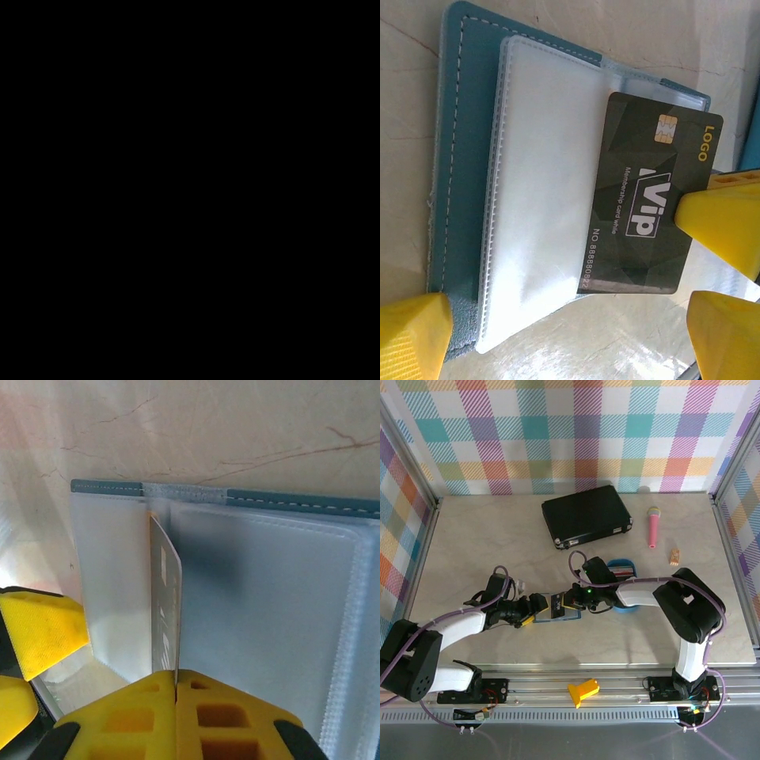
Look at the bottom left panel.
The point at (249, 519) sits 81 millimetres from the camera.
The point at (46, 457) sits 190 millimetres from the camera.
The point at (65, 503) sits 183 millimetres from the camera.
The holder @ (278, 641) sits 82 millimetres from the camera.
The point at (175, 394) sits 101 millimetres from the camera.
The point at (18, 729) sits 103 millimetres from the camera.
